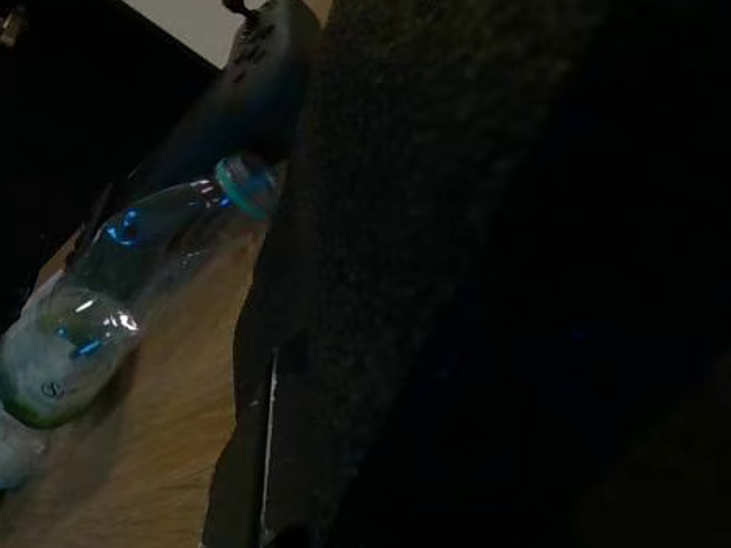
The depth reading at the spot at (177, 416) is 0.267 metres.
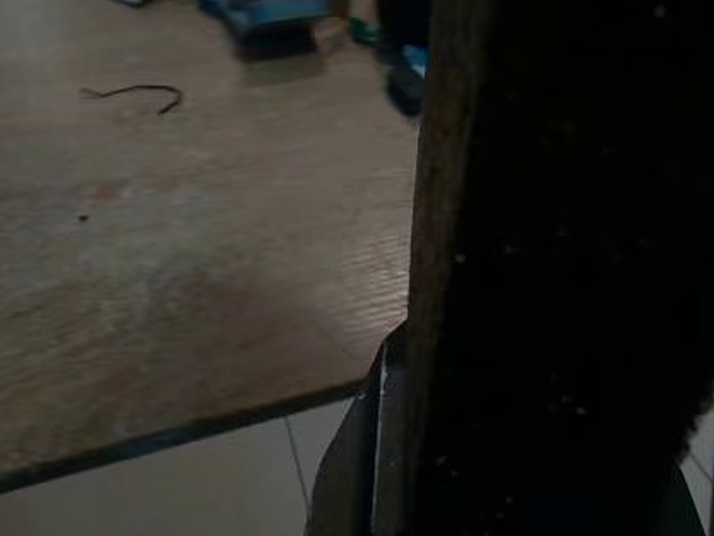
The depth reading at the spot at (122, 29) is 0.430 metres.
